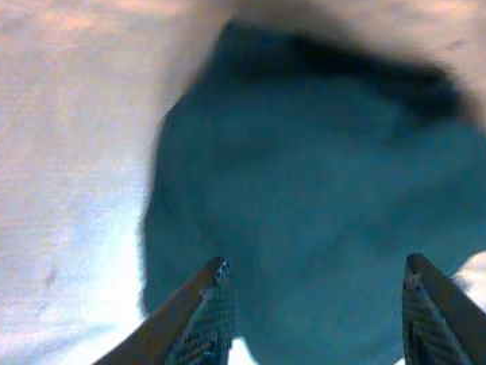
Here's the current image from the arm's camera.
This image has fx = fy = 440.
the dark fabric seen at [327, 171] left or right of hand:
right
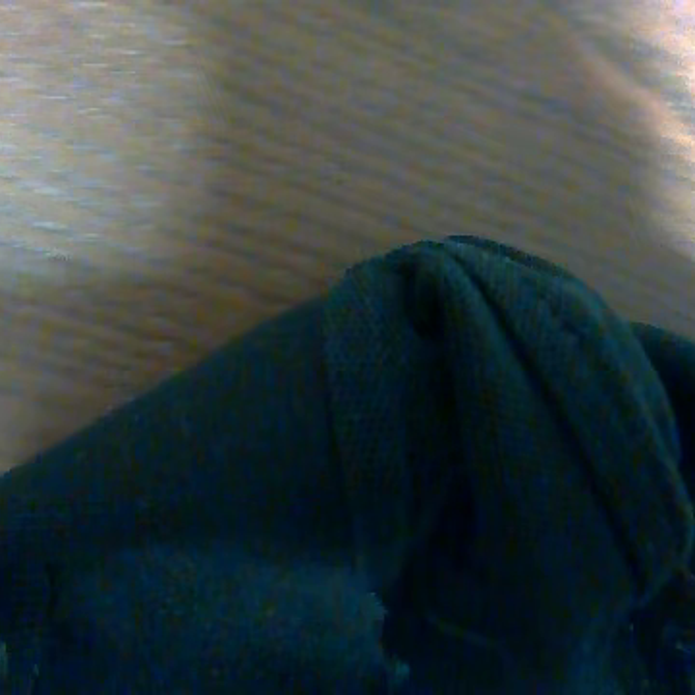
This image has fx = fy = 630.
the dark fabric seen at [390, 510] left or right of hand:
right
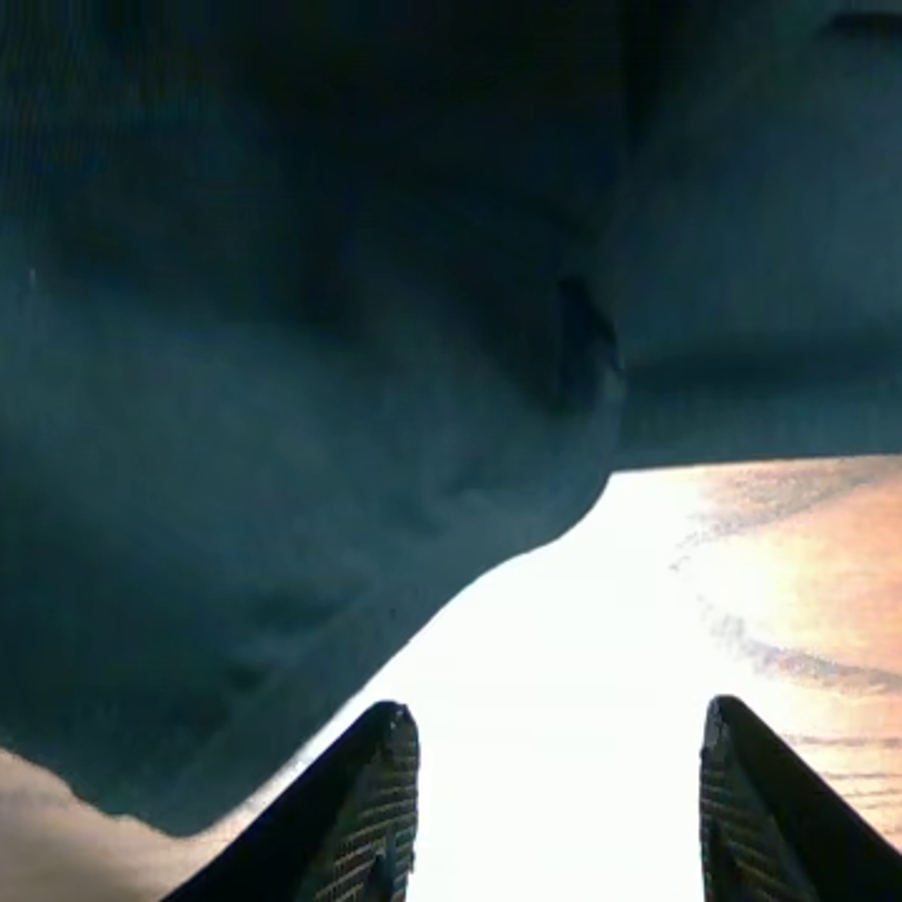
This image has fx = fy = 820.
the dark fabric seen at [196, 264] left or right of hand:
left
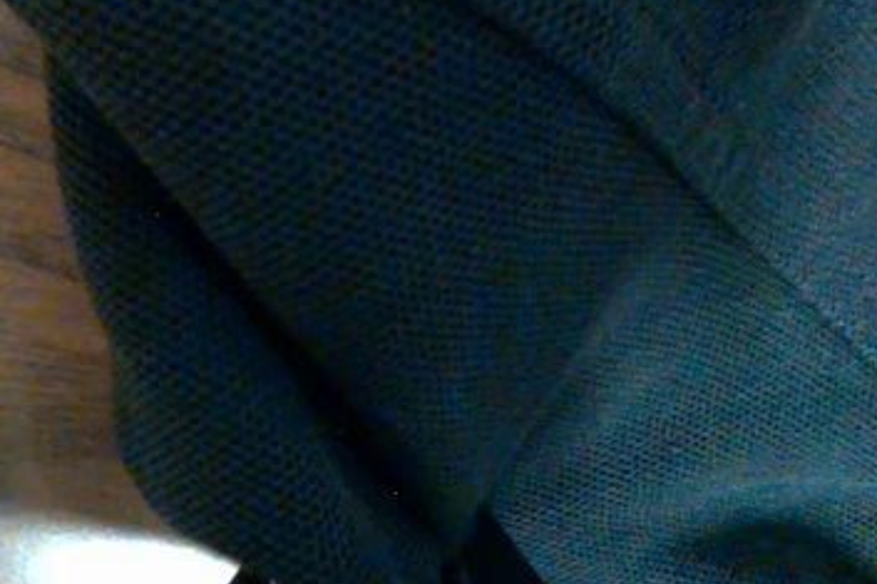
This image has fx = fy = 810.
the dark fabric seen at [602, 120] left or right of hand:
right
